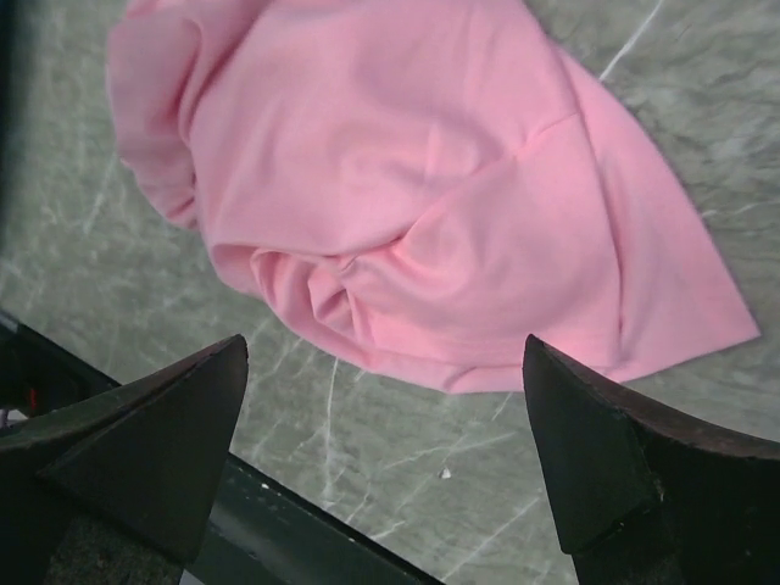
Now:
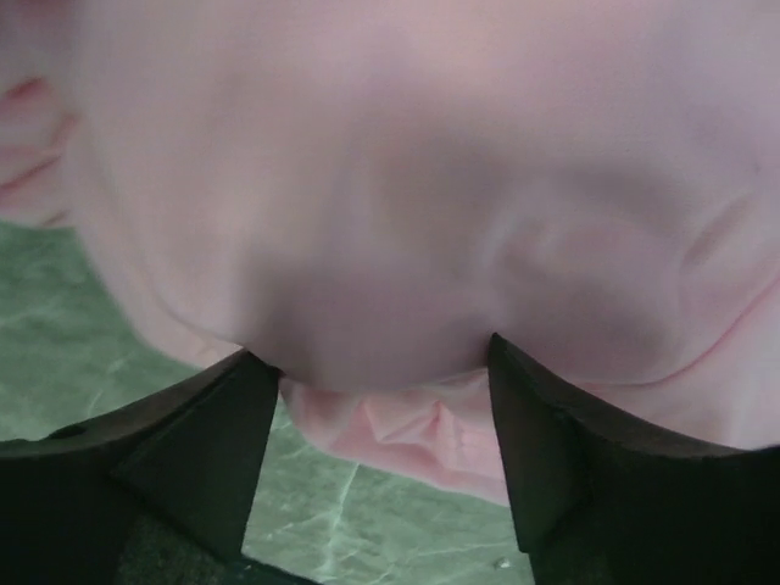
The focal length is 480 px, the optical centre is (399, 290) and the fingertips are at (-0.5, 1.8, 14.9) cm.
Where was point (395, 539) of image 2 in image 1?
[366, 451]
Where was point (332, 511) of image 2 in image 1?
[324, 425]
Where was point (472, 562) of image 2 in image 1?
[423, 473]
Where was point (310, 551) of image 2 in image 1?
[315, 472]
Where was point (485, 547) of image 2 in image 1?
[428, 454]
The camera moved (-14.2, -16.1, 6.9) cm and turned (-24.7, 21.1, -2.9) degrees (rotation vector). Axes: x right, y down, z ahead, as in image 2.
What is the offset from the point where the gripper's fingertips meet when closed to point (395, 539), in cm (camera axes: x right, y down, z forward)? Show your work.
Same point in image 1: (366, 451)
Lens distortion: small
With the camera's turn undone = (366, 451) rotated by (24.7, -21.1, 2.9) degrees = (175, 234)
Disparity in y = 234 − 539 = -305 px
Pixels from centre = 234 − 290 = -56 px
Depth = (focal length × move down − pixels from centre × move ahead) / disparity = (480 × (-16.1) − (-56) × 6.9) / (-305) = (-7728 − (-386.4)) / (-305) = -7341.6 / (-305) = 24.1 cm
Right of the camera = (x − centre x) × depth / focal length = (395 − 399) × 24.1 / 480 = -0.2 cm
Down from the camera = (y − centre y) × depth / focal length = (539 − 290) × 24.1 / 480 = 12.5 cm
Offset = (right, down, depth) − fingertips = (-0.2, 12.5, 24.1) − (-0.5, 1.8, 14.9) = (0.3, 10.7, 9.2) cm
Would closing now pinch that exact spot? no
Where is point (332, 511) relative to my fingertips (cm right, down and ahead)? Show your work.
Same point in image 1: (324, 425)
Lens distortion: small
With the camera's turn undone = (324, 425) rotated by (24.7, -21.1, 2.9) degrees = (122, 206)
Disparity in y = 206 − 511 = -305 px
Pixels from centre = 206 − 290 = -84 px
Depth = (focal length × move down − pixels from centre × move ahead) / disparity = (480 × (-16.1) − (-84) × 6.9) / (-305) = (-7728 − (-579.6)) / (-305) = -7148.4 / (-305) = 23.4 cm
Right of the camera = (x − centre x) × depth / focal length = (332 − 399) × 23.4 / 480 = -3.3 cm
Down from the camera = (y − centre y) × depth / focal length = (511 − 290) × 23.4 / 480 = 10.8 cm
Offset = (right, down, depth) − fingertips = (-3.3, 10.8, 23.4) − (-0.5, 1.8, 14.9) = (-2.8, 9.0, 8.5) cm
Would closing now pinch that exact spot? no
